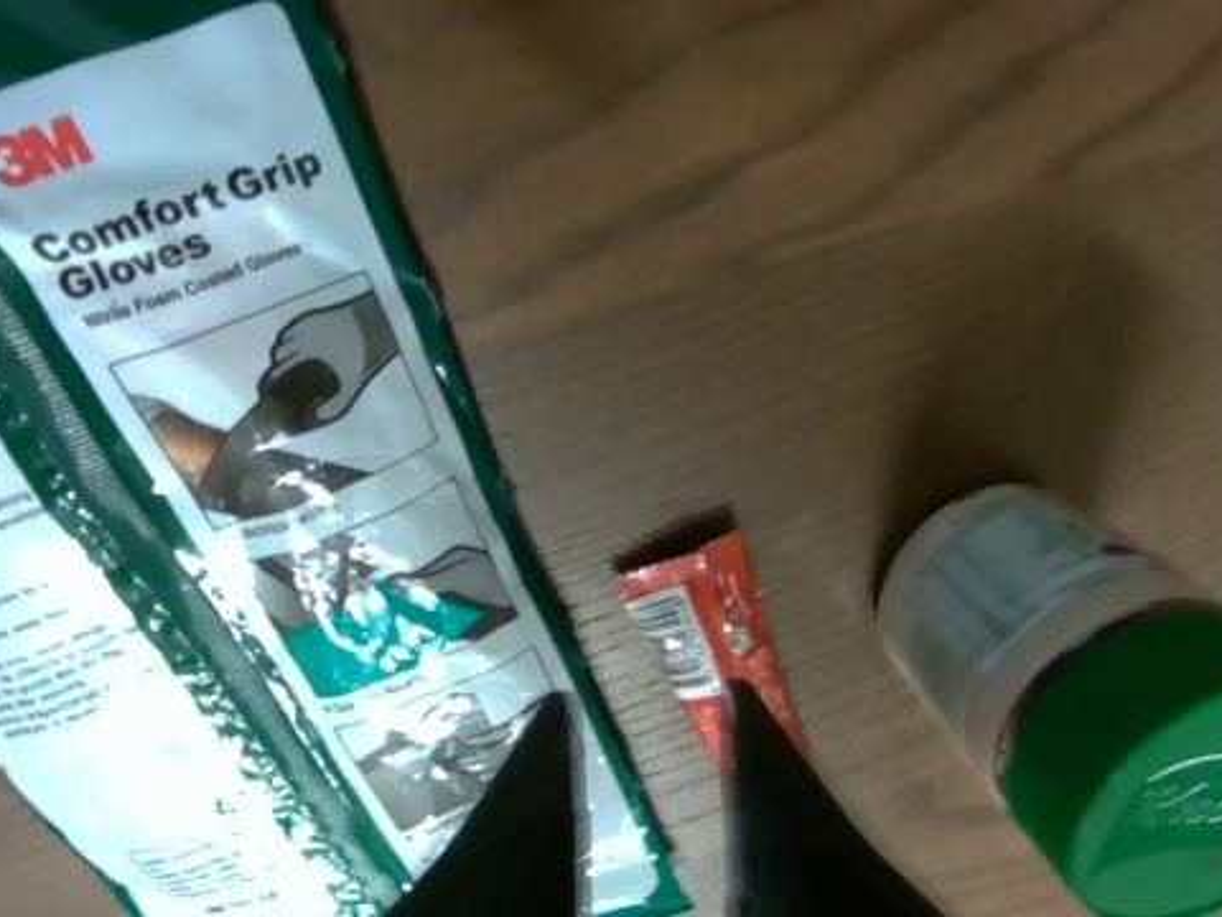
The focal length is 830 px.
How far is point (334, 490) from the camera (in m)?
0.168
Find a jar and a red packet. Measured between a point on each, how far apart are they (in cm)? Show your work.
Jar: pixel (1162, 742), depth ≈ 15.4 cm
Red packet: pixel (693, 599), depth ≈ 21.2 cm
Gap in the image plane ≈ 8.5 cm
Depth gap = 21.2 − 15.4 = 5.8 cm
Distance = √(gap in the image plane² + depth gap²) = √(8.5² + 5.8²) = 10.3 cm
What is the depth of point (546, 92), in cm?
16.2
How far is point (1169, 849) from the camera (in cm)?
16.4
